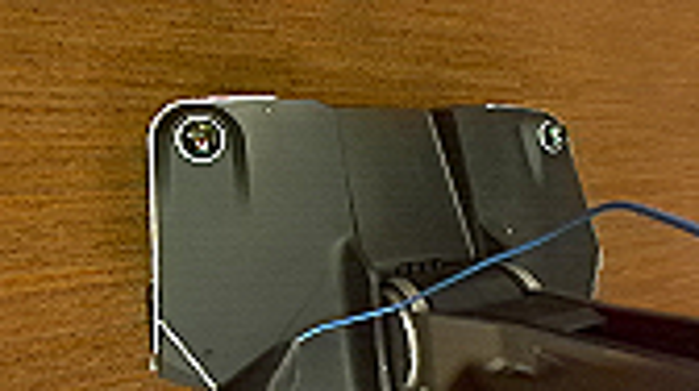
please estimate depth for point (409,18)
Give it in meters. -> around 0.799 m
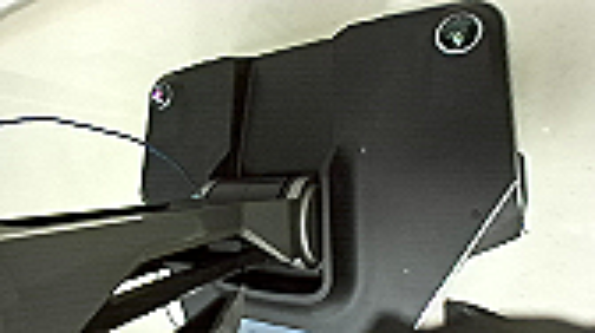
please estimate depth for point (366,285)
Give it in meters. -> around 0.417 m
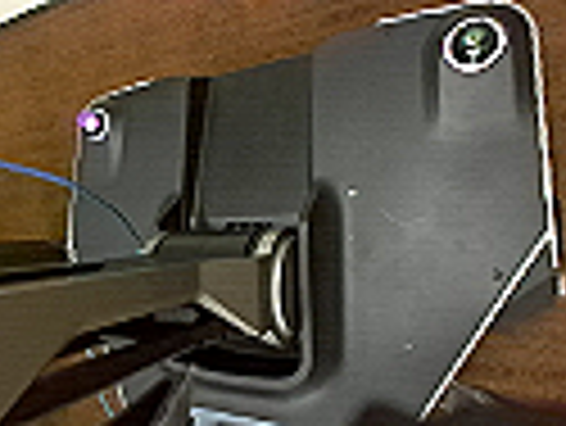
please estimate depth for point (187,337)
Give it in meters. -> around 0.335 m
